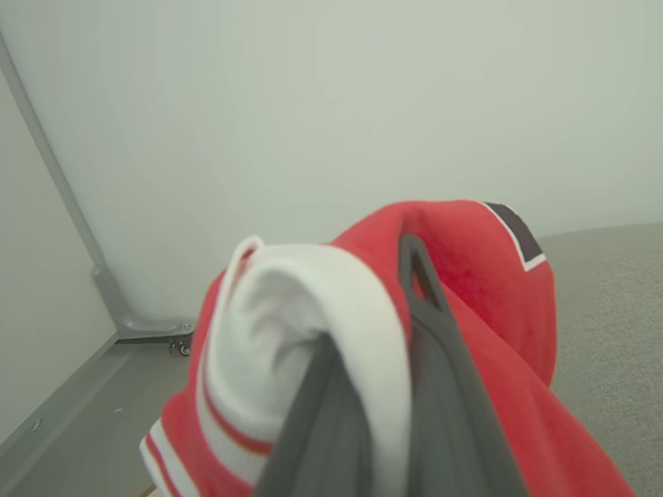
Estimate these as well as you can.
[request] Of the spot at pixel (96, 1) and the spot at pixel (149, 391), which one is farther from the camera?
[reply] That's the spot at pixel (149, 391).
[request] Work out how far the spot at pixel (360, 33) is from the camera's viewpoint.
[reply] Approximately 0.712 m.
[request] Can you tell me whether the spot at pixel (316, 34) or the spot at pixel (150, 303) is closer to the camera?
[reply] It's the spot at pixel (316, 34).
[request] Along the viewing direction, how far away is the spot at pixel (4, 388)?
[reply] Looks like 0.842 m.
